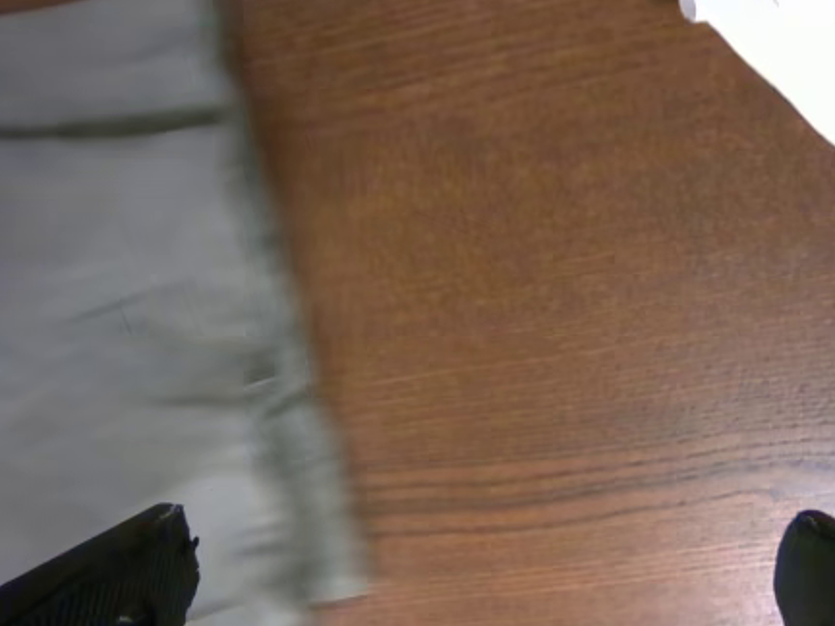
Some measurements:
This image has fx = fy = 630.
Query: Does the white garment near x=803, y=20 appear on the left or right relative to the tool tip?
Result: Right
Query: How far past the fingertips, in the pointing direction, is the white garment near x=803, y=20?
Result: 17.9 centimetres
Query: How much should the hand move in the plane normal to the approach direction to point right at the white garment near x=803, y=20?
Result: 11.5 centimetres right, 7.3 centimetres up
